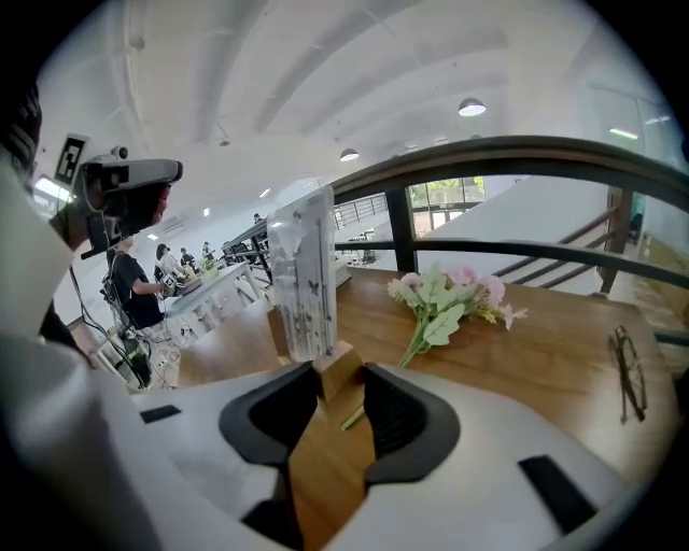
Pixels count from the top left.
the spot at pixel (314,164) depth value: 4688 millimetres
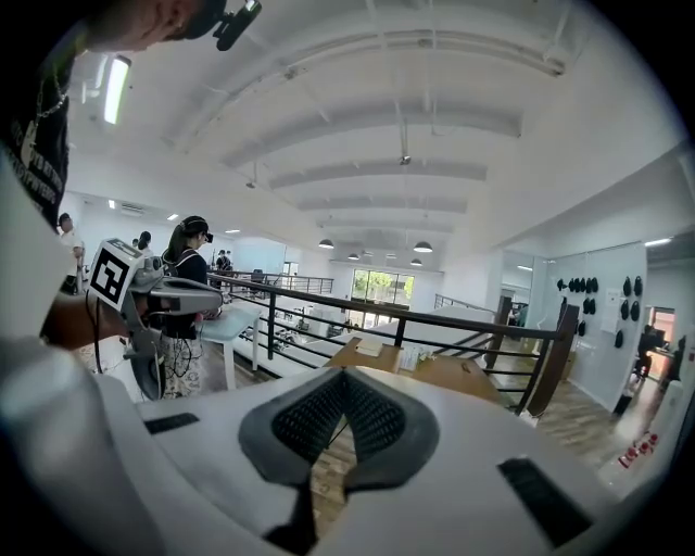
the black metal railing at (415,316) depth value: 1273 millimetres
